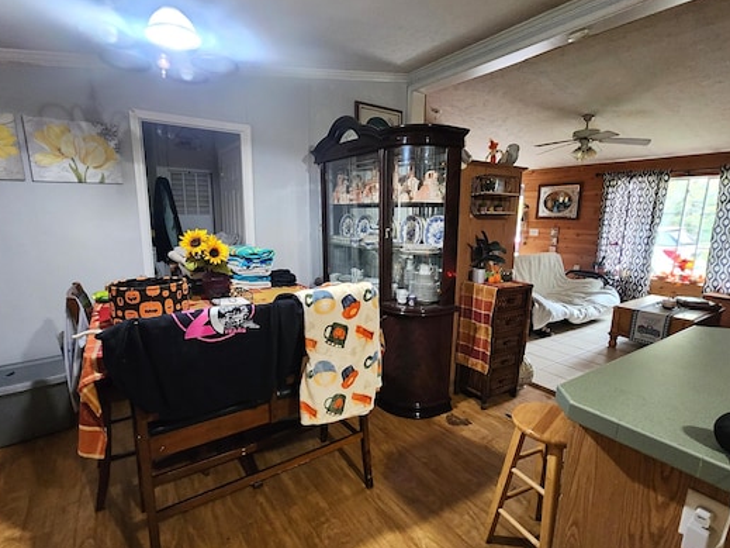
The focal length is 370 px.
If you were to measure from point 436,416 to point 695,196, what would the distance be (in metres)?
5.59

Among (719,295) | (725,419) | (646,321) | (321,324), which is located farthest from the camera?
(719,295)

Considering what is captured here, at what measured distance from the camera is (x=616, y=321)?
4.03m

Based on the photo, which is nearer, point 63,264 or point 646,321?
point 63,264

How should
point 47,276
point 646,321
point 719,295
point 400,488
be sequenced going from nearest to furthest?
point 400,488, point 47,276, point 646,321, point 719,295

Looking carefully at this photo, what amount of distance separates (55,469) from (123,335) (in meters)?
1.46

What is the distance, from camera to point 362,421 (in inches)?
67.5

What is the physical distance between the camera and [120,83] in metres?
2.24

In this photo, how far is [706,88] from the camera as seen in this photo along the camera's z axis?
297 centimetres

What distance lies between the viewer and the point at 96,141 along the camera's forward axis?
2.21 m

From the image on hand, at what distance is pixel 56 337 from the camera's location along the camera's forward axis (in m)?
2.31

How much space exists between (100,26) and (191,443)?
1.55 metres

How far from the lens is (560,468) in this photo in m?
1.24

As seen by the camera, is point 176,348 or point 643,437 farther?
point 176,348

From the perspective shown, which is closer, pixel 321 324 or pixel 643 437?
pixel 643 437

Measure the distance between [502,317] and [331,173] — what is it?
1.58m

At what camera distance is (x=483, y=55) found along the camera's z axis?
227cm

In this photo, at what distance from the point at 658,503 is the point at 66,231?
2.91 metres

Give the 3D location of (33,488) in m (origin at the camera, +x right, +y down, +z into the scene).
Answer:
(-1.58, 1.02, 1.71)

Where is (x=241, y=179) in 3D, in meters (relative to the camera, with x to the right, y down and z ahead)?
(-0.89, -0.67, 2.66)

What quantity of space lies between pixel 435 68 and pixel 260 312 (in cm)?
219

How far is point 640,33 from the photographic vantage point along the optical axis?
2186 millimetres

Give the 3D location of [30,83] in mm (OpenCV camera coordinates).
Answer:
(-1854, -1045, 2069)
